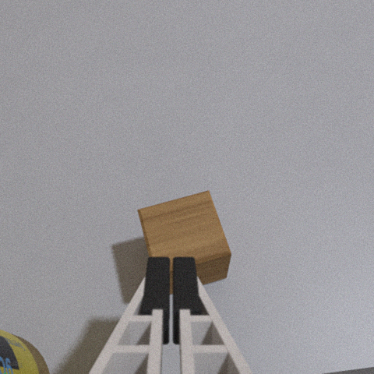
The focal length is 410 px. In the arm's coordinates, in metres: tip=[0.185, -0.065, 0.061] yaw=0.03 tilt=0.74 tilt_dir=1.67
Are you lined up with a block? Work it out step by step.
Block: at (188, 234)
Where the gripper would land if lowered straight down: (180, 311)
Offset right in the image ≈ 0.006 m
Offset up in the image ≈ 0.024 m
Image right, in the arm's axes = (cos(yaw), sin(yaw)) = (cos(0.03), sin(0.03)) = (1.000, 0.030)
Image up, in the arm's axes = (-sin(yaw), cos(yaw)) = (-0.030, 1.000)
Move = offset right × image right + offset up × image up = 0.006 × (1.000, 0.030) + 0.024 × (-0.030, 1.000) = (0.005, 0.024) m
New position = tip + move = (0.185, -0.065) + (0.005, 0.024) = (0.190, -0.041) m
Length of the move = √(0.005² + 0.024²) = 0.025 m
Lined up (within 0.02 m)? 0.025 ≥ 0.02, so no
